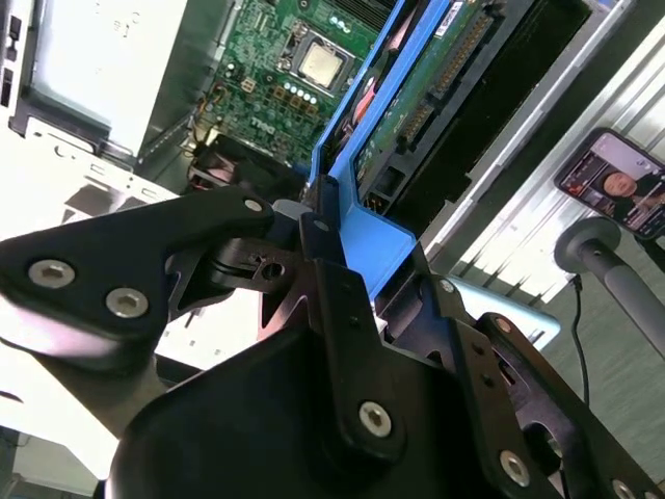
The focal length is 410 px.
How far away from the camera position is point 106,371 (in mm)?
66

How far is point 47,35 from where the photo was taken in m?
0.26

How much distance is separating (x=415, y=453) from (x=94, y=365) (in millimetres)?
55

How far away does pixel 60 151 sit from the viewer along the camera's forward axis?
0.941 feet

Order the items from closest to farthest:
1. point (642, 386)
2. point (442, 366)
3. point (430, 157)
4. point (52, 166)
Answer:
point (442, 366), point (430, 157), point (52, 166), point (642, 386)

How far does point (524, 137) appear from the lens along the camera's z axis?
0.29 metres

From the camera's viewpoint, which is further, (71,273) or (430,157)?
(430,157)

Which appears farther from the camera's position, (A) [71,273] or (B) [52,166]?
(B) [52,166]

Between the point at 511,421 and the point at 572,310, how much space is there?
1.84 m

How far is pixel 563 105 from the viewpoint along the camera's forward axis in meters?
0.27

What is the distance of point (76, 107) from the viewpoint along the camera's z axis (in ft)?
0.94

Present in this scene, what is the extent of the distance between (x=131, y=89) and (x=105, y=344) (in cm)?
27.0

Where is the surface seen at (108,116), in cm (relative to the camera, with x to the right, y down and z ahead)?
(-15.8, -9.2, 28.9)

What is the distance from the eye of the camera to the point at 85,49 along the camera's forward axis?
266mm

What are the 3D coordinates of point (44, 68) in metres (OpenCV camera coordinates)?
(-0.192, -0.119, 0.271)

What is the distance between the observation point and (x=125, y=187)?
0.30 metres

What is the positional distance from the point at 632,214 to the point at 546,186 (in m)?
0.11

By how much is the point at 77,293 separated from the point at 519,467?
0.08 m

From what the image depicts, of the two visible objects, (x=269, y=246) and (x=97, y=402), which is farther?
(x=269, y=246)

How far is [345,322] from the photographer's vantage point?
82mm

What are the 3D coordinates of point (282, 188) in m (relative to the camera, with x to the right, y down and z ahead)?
(-0.044, -0.052, 0.367)

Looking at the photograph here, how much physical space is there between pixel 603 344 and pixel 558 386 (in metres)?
2.04

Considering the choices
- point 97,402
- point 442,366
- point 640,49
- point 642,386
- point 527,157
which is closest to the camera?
point 97,402
